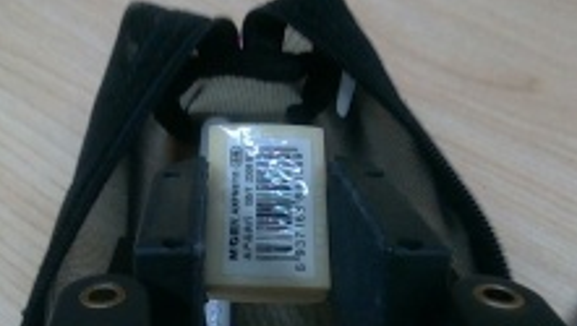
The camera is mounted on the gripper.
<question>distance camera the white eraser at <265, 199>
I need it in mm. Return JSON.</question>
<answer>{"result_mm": 104}</answer>
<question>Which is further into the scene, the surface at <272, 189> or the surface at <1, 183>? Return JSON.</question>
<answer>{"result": "surface at <1, 183>"}</answer>
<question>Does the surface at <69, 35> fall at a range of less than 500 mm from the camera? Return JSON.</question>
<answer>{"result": true}</answer>
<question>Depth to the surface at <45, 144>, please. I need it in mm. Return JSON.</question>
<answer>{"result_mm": 203}</answer>
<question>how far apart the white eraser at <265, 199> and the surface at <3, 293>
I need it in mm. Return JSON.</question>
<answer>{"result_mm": 120}</answer>
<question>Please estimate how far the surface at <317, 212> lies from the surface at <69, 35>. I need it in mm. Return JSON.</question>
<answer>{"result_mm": 170}</answer>
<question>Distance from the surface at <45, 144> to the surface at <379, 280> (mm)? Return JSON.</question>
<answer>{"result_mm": 164}</answer>
